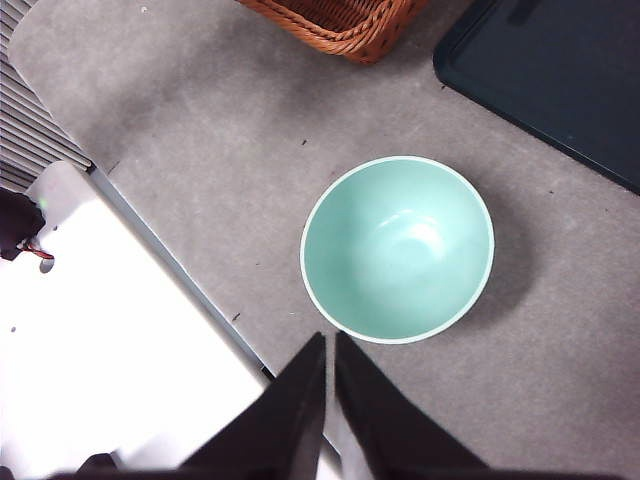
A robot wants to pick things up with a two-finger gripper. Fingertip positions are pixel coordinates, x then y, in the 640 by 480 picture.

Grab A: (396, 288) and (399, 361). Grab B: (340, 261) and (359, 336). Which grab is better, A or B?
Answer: A

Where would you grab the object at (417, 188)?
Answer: [[318, 321], [381, 273]]

